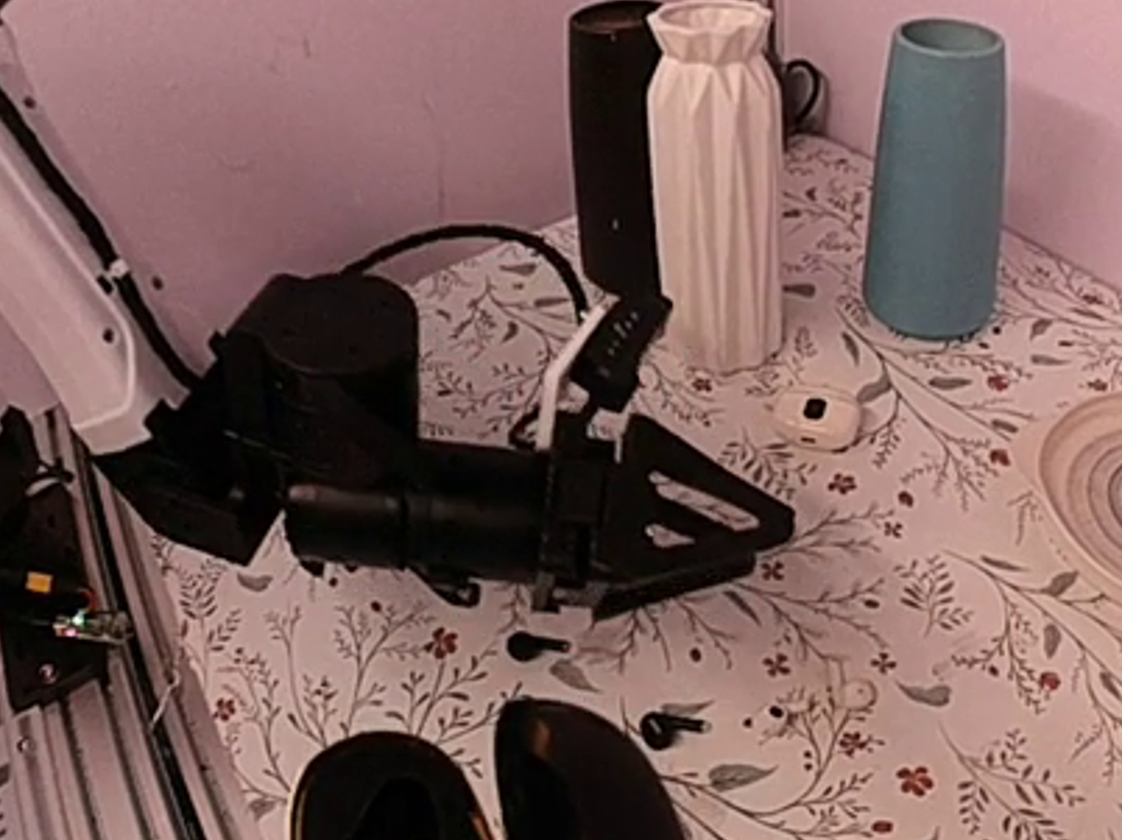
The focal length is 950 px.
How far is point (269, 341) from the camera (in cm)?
30.7
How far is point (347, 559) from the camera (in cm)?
37.0
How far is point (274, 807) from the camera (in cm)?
43.6
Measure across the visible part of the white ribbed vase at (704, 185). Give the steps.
Actual span ≈ 7.6 cm
Opposite edges: (655, 188), (781, 181)
Span in pixels = √((781 − 655)² + (188 − 181)²) = 126 px
